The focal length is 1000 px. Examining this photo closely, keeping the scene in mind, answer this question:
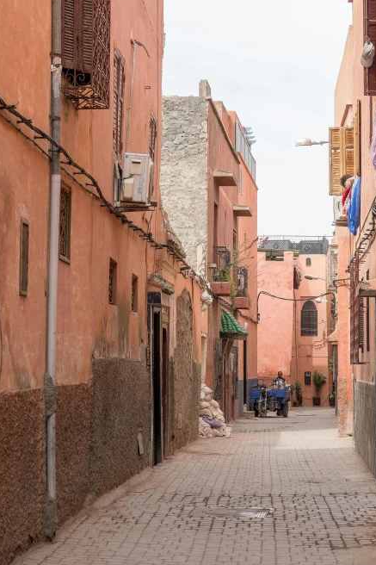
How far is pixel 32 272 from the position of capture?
849 cm

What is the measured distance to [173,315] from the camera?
62.6ft

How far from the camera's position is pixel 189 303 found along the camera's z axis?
21715 millimetres

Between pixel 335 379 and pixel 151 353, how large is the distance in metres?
32.6

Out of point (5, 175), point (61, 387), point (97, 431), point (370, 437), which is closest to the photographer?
point (5, 175)

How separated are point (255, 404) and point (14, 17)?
1254 inches

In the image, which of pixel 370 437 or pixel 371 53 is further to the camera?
pixel 370 437

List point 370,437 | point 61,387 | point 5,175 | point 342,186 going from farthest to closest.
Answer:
point 342,186 > point 370,437 > point 61,387 > point 5,175

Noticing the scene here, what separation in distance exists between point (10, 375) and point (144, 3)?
8.93 m

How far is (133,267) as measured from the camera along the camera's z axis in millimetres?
14477

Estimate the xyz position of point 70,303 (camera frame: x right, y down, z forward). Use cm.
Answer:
(-119, 21, 1013)

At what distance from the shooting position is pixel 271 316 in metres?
56.4

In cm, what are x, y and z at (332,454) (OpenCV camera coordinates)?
(278, 330, 1912)

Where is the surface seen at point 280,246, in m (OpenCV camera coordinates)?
(6.14, -2.38, 66.57)

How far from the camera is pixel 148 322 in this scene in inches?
629

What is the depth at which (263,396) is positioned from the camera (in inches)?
1512

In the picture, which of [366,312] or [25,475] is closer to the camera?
[25,475]

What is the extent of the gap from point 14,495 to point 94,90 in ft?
13.6

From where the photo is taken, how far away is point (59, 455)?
941 centimetres

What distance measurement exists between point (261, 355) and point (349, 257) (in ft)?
110

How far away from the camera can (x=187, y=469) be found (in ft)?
51.4

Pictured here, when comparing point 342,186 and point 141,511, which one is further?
point 342,186

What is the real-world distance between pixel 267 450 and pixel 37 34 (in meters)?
12.8
